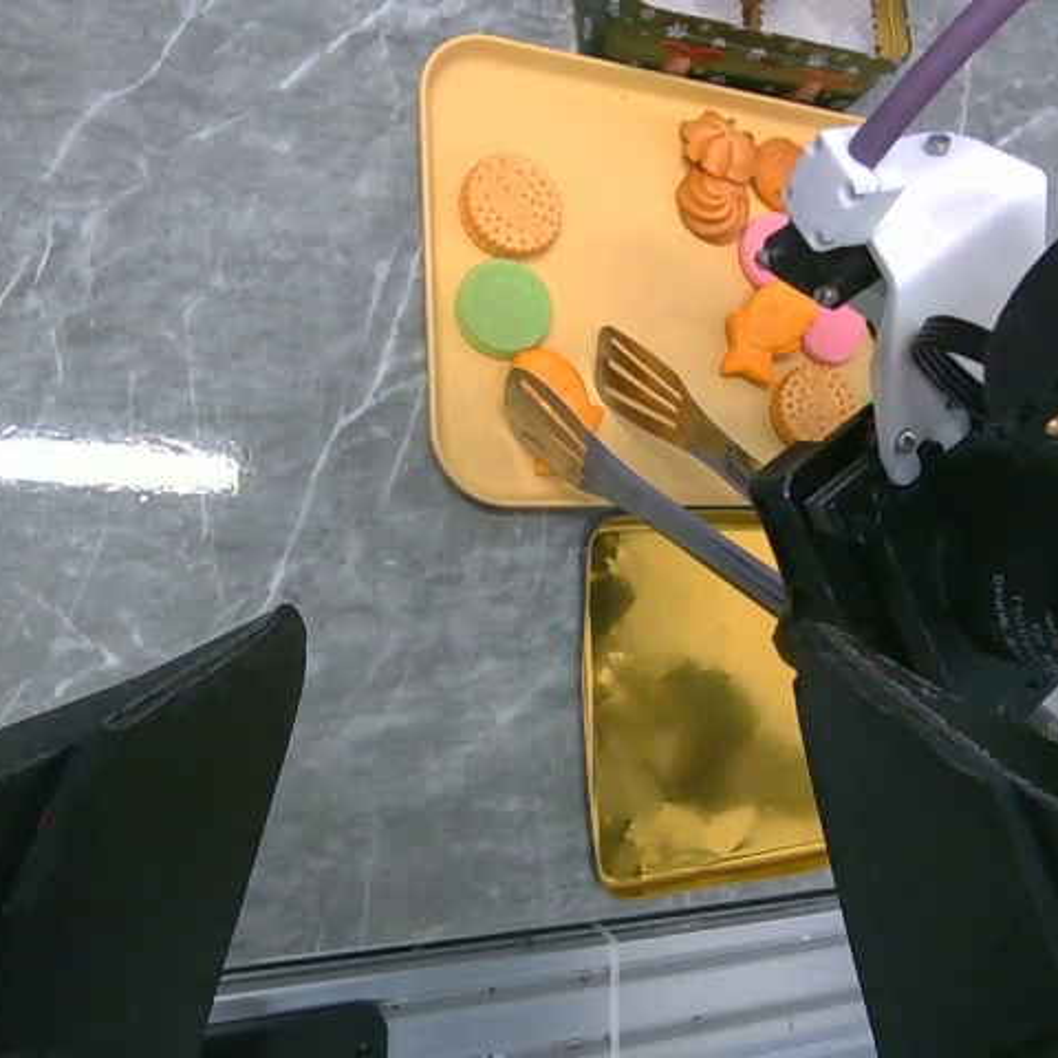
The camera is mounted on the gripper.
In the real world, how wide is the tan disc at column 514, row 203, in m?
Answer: 0.049
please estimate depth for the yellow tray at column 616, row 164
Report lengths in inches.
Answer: 16.9
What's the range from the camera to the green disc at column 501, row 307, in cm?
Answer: 39.1
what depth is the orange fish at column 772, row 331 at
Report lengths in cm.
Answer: 44.0
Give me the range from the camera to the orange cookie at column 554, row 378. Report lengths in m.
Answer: 0.390
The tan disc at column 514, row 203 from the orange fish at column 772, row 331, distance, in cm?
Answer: 14.4
